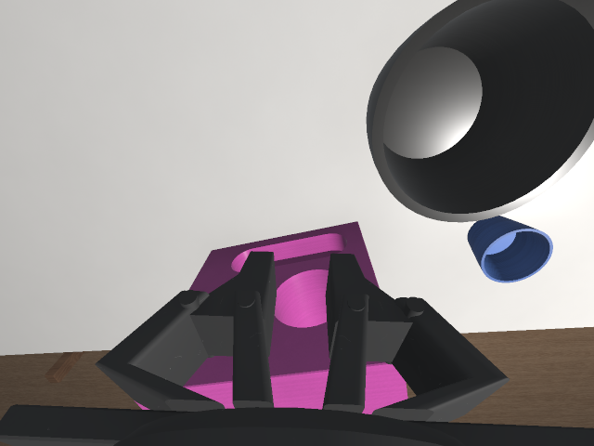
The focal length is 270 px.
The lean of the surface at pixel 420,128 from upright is 90°.
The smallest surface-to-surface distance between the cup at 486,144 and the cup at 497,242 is 5.0 cm.
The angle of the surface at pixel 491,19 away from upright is 8°.
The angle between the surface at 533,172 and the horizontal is 86°.
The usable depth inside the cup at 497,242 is 2.7 cm.
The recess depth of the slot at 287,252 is 1.6 cm.
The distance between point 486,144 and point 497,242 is 9.2 cm.
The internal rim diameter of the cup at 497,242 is 4.2 cm.
